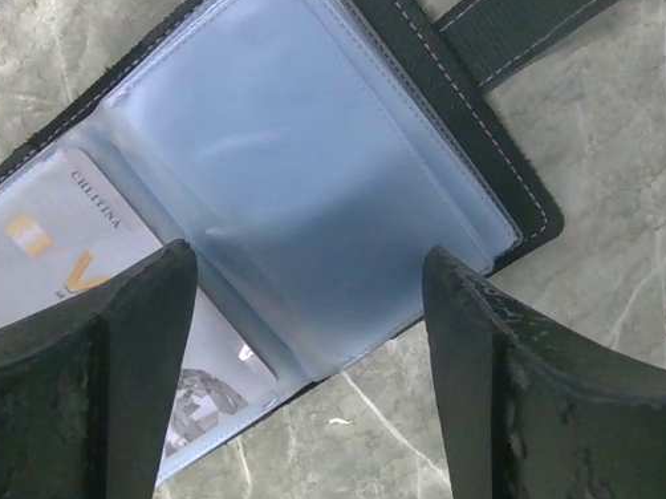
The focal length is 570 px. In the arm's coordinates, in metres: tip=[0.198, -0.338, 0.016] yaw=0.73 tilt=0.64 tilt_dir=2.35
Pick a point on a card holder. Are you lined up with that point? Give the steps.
Card holder: at (328, 117)
Where the gripper would land, going straight down: (308, 253)
Error right in the picture ≈ 0.005 m
Error up in the picture ≈ 0.036 m
Picture right, in the arm's axes = (cos(yaw), sin(yaw)) = (cos(0.73), sin(0.73)) = (0.745, 0.667)
Picture up, in the arm's axes = (-sin(yaw), cos(yaw)) = (-0.667, 0.745)
Move = error right * picture right + error up * picture up = 0.005 * (0.745, 0.667) + 0.036 * (-0.667, 0.745) = (-0.020, 0.030) m
New position = tip + move = (0.198, -0.338) + (-0.020, 0.030) = (0.178, -0.308) m
Length of the move = sqrt((-0.020)^2 + 0.030^2) = 0.036 m
Lined up (within 0.02 m)? 0.036 >= 0.02, so no
